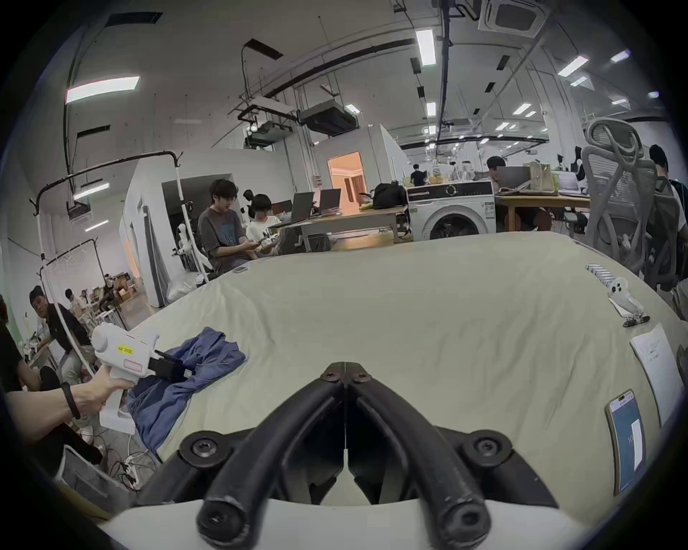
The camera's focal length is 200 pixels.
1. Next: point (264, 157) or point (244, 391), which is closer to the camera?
Point (244, 391), by the look of it.
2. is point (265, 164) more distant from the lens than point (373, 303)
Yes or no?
yes
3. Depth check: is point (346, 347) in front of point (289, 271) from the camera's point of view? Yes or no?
yes
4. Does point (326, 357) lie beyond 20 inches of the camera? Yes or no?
no
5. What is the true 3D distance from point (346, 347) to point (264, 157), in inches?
Straight line: 255.9 inches.
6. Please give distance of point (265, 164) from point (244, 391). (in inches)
They're about 251.8 inches apart.
